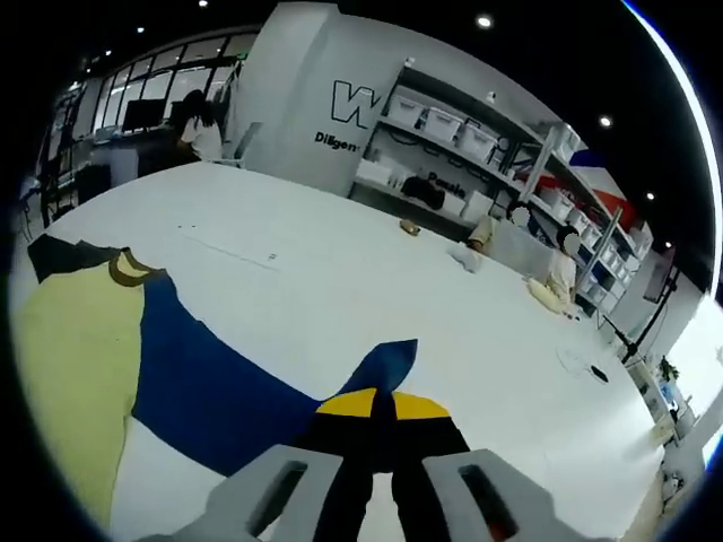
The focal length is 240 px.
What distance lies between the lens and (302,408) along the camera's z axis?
207 mm

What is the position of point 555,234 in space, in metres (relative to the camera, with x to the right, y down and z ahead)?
(2.389, -0.639, 2.466)

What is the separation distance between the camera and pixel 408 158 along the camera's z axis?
2.259 meters

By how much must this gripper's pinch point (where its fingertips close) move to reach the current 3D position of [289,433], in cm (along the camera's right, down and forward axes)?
(-9.1, 8.5, 5.3)

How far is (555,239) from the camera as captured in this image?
2507 millimetres

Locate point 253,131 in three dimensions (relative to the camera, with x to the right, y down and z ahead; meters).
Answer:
(-1.044, -1.299, 1.557)

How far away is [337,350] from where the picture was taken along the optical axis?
29.3 centimetres

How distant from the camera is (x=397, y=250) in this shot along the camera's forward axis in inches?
25.58

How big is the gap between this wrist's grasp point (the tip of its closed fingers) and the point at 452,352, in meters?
0.275

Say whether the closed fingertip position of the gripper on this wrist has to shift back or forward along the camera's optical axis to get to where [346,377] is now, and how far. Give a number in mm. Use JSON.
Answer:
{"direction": "forward", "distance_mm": 135}

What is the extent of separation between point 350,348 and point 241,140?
93.58 inches

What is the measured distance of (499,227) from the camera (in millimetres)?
1025

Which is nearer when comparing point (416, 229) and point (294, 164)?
point (416, 229)

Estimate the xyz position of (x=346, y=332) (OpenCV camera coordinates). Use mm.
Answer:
(-40, 70, 325)

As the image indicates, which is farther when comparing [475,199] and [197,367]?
[475,199]

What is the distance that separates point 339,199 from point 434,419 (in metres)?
0.895

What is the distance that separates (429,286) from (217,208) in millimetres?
555

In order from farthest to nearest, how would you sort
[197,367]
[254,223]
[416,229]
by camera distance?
[416,229] > [254,223] > [197,367]

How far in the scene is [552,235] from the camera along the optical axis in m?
2.479

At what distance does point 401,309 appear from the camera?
420 millimetres

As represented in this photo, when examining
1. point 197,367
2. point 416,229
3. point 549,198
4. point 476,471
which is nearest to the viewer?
point 476,471

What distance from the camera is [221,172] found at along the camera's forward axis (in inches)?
28.51

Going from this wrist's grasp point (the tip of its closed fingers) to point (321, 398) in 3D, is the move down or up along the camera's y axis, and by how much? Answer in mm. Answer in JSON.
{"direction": "down", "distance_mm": 67}

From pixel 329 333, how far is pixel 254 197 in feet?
1.747

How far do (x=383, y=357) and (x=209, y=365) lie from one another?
0.194 metres

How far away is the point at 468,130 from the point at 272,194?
1692 mm

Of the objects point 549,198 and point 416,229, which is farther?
point 549,198
